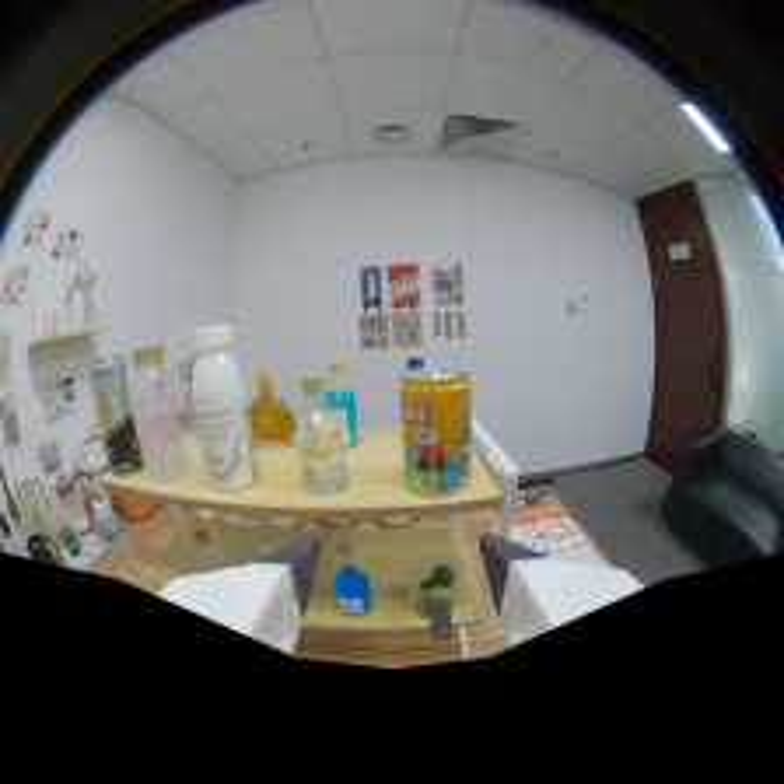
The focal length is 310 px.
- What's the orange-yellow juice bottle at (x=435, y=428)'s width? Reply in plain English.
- Maybe 5.0 centimeters.
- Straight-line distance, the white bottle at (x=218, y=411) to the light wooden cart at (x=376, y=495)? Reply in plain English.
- They're about 15.0 centimeters apart.
